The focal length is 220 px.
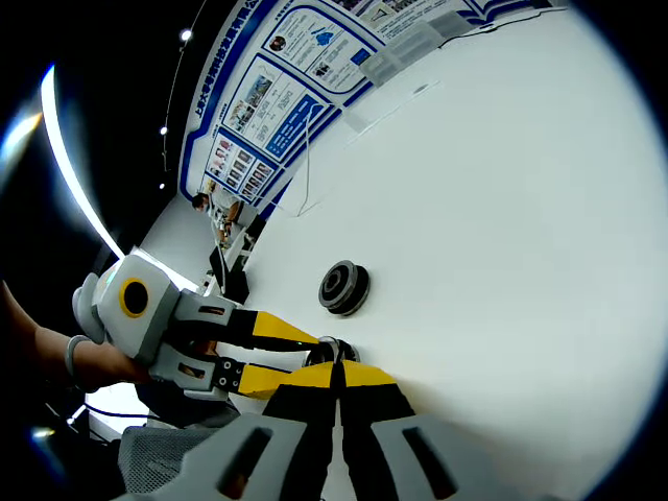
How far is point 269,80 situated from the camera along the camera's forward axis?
166.7 centimetres

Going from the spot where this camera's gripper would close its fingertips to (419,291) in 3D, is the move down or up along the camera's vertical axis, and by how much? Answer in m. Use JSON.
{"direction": "up", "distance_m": 0.041}

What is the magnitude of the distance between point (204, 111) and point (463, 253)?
329.9cm

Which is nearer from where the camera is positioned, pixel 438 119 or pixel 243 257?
pixel 438 119

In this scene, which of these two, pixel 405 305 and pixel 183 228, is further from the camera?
pixel 183 228

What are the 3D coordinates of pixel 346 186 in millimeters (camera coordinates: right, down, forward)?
(12, -113, 333)

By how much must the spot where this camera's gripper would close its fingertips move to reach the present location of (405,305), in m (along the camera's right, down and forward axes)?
(0.038, -0.033, 0.004)

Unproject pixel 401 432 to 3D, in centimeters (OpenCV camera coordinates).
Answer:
(1.9, 5.3, 5.0)

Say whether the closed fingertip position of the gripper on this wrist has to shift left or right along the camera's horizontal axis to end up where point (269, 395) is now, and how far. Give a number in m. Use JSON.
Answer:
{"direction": "left", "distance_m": 0.047}

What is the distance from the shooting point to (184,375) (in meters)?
0.11

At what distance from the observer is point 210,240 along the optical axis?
12.966ft

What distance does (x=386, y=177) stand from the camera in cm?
24.0

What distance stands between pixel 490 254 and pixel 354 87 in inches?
88.53

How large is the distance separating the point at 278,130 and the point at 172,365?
2.71 meters

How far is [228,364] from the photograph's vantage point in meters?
0.12

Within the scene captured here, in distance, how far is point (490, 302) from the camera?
8.7 cm

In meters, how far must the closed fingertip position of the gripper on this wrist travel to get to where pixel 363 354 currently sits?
0.01

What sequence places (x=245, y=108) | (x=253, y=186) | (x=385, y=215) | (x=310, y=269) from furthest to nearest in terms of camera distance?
(x=253, y=186)
(x=245, y=108)
(x=310, y=269)
(x=385, y=215)

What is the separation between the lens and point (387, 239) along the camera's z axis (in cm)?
18.0

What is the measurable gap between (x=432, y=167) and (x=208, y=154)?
3609 mm

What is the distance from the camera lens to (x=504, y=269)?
0.289ft

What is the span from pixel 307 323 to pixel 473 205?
0.575 ft

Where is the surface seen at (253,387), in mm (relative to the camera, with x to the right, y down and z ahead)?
(-51, 78, 109)

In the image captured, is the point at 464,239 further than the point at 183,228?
No

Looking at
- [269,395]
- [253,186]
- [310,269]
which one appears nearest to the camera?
[269,395]

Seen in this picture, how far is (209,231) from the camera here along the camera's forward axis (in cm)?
396.1

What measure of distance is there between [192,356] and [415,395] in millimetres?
148
